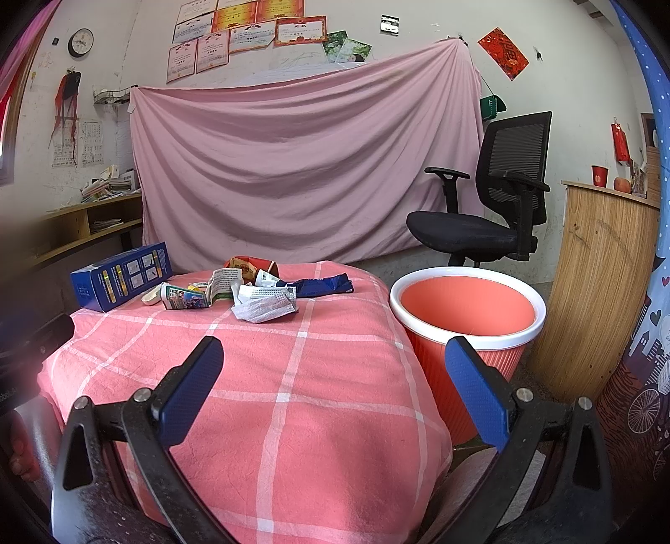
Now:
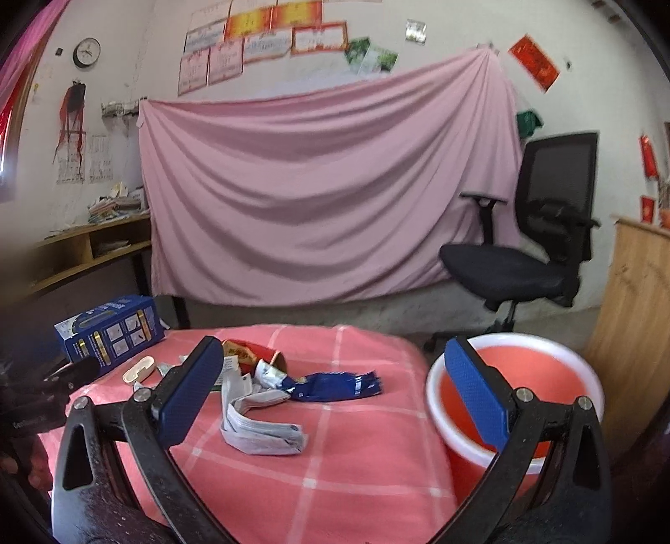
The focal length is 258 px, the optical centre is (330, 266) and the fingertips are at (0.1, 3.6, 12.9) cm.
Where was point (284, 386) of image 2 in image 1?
[278, 285]
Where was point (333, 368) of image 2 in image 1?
[315, 278]
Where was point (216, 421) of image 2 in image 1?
[227, 311]
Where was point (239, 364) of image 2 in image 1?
[243, 277]
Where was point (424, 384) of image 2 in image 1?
[389, 294]
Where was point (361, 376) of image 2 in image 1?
[336, 277]
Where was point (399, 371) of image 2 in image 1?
[368, 284]
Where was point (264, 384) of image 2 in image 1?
[262, 288]
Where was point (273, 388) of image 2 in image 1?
[270, 289]
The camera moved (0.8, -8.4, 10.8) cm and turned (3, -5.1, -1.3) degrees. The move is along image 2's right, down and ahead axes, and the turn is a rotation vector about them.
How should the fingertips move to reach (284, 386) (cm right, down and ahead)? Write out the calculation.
In image 1: (278, 285)
Lens distortion: too large to triangulate
Estimated depth: about 25.5 cm
Right of the camera: about -5.0 cm
Down from the camera: about 13.0 cm
From the fingertips = (right, down, depth) - fingertips = (-5.0, 13.0, 25.5) - (0.1, 3.6, 12.9) = (-5.1, 9.4, 12.6) cm
Between the fingers? no
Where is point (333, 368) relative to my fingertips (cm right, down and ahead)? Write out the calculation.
In image 1: (315, 278)
Lens distortion: too large to triangulate
Estimated depth: about 31.5 cm
Right of the camera: about 0.4 cm
Down from the camera: about 13.3 cm
From the fingertips = (right, down, depth) - fingertips = (0.4, 13.3, 31.5) - (0.1, 3.6, 12.9) = (0.3, 9.7, 18.6) cm
Between the fingers? no
